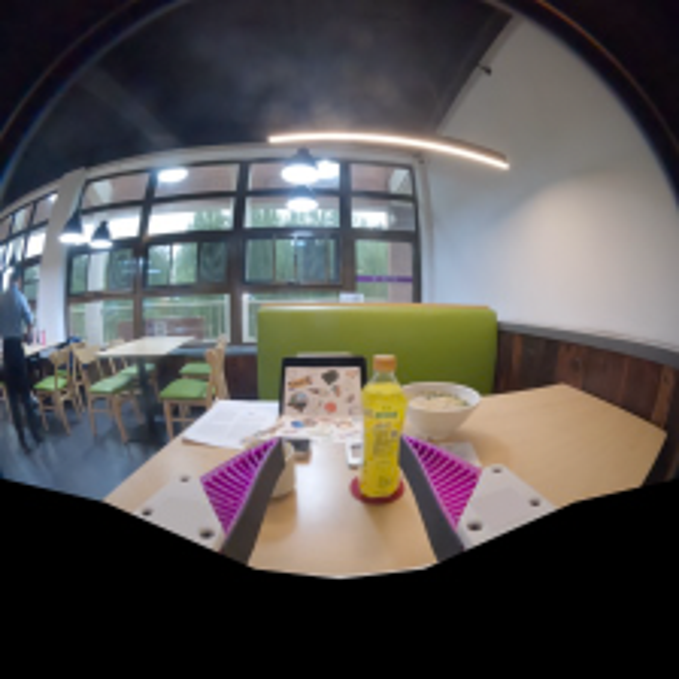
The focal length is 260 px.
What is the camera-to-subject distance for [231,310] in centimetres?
296.9

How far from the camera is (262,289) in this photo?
9.833ft

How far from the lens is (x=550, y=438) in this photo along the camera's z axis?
0.443 meters

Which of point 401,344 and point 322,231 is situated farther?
point 322,231

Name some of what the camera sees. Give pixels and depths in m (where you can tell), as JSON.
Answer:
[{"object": "wooden table", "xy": [562, 441]}, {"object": "small pale cup", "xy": [289, 462]}, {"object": "white bowl", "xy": [444, 401], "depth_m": 0.593}, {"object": "person", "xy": [25, 334]}, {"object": "standing card", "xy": [322, 386], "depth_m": 0.721}, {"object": "red coaster", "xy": [380, 498]}]

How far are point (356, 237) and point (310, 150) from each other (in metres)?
1.337

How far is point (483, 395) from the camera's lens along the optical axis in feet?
4.417

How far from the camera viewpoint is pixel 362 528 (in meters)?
0.286

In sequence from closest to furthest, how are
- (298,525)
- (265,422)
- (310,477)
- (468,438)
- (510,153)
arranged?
(298,525), (310,477), (468,438), (265,422), (510,153)

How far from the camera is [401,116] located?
2151 mm

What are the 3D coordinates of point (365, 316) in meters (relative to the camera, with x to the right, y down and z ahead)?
(0.119, -0.105, 1.303)

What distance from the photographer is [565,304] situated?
1000mm

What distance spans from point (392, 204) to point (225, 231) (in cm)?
213.2

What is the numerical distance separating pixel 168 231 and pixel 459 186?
343.8 centimetres

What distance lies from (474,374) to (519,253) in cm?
87.0

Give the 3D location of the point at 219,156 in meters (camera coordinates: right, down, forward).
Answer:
(-1.583, -2.371, 2.550)

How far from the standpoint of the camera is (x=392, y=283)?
3199 mm

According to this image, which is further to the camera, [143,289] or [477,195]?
[143,289]
